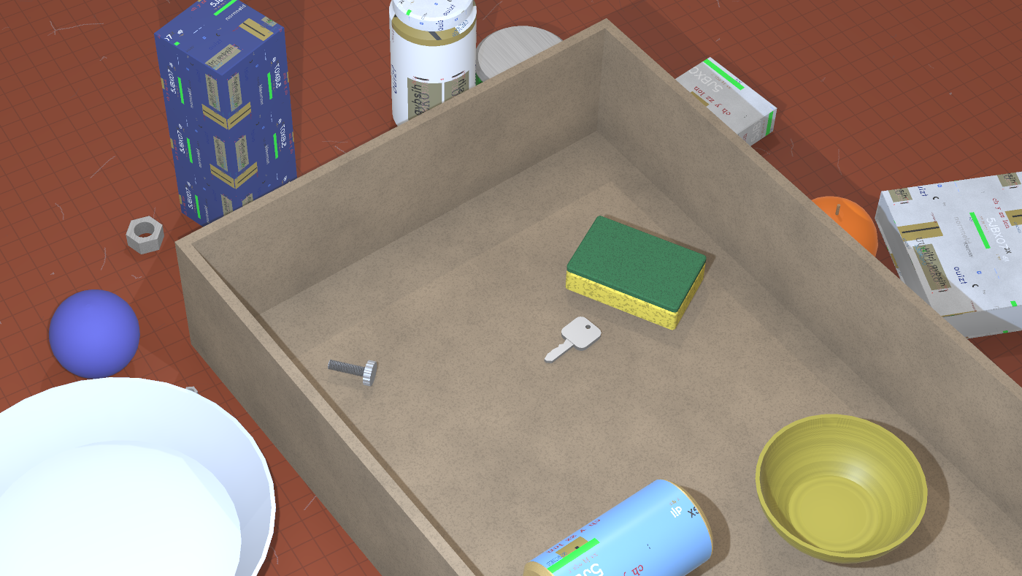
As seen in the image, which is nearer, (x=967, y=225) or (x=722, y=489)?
(x=722, y=489)

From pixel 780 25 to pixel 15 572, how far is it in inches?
32.22

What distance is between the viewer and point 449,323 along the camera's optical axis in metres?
1.566

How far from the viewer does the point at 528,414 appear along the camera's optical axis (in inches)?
59.57

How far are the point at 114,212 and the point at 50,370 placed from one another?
0.163 metres

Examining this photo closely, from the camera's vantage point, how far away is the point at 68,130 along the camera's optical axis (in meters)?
1.691

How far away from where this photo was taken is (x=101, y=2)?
179.0cm

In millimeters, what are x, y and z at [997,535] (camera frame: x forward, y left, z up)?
(1454, -349, -177)

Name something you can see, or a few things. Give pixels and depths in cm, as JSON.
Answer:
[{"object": "ball", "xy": [94, 334], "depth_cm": 148.0}, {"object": "bowl", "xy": [840, 488], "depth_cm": 147.2}]

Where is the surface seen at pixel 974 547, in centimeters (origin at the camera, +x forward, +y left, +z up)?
(144.8, -33.2, -18.5)

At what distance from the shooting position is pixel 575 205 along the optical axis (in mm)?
1646

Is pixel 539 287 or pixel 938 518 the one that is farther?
pixel 539 287

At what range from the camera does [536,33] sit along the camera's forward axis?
172.8 centimetres

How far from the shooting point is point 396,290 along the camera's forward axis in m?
1.586

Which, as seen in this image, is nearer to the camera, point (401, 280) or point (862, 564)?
point (862, 564)

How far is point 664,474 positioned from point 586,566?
151mm

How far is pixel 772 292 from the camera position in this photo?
1.589 metres

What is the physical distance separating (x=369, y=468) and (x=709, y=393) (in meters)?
0.312
